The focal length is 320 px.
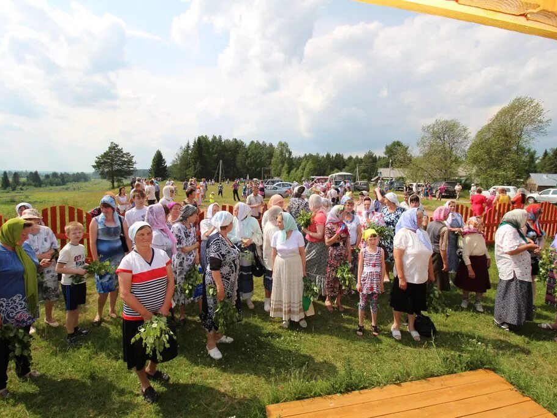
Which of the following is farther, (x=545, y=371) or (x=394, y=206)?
(x=394, y=206)

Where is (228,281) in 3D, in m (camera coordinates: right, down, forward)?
(-0.68, 1.00, 4.42)

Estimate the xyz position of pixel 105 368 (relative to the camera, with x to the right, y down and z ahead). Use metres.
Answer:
(-2.28, 2.10, 4.25)

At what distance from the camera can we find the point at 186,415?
3475 millimetres

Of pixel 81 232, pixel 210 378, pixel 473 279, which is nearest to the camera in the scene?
pixel 210 378

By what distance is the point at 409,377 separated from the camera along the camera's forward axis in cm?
398

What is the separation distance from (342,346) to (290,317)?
950 mm

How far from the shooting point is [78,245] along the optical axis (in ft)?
15.9

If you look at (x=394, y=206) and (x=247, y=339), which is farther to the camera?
(x=394, y=206)

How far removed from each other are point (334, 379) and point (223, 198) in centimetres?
2945

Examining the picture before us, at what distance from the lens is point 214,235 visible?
4289 mm

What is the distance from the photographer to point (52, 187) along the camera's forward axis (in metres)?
76.6

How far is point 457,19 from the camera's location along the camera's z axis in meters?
1.30

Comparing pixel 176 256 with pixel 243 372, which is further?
pixel 176 256

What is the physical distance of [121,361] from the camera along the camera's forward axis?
4.40 metres

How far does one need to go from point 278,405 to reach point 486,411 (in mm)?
2223

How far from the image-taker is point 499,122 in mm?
38913

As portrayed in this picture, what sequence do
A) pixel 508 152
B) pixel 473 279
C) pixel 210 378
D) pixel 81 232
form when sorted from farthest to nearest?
pixel 508 152, pixel 473 279, pixel 81 232, pixel 210 378

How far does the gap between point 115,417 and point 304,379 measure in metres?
2.14

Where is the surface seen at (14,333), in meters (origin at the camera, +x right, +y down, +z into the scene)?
(-2.89, 1.36, 3.54)

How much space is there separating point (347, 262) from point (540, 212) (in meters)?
4.56

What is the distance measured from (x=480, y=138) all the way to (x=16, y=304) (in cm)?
4768

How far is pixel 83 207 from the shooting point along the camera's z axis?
76.4 ft
